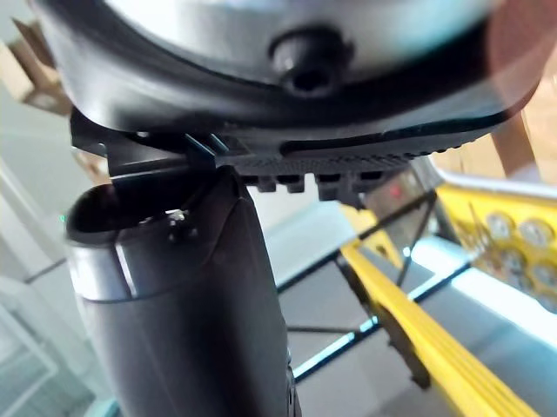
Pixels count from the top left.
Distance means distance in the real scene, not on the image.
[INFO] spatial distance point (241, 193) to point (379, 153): 0.042 metres
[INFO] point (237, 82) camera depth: 0.052 metres
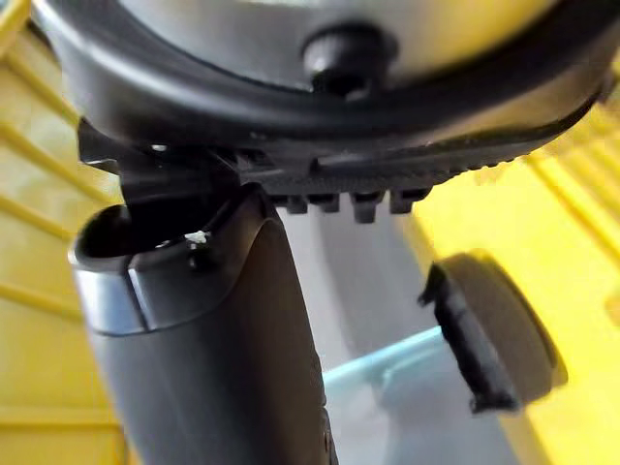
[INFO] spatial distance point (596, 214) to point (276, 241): 0.135 metres
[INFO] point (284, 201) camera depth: 0.099 metres
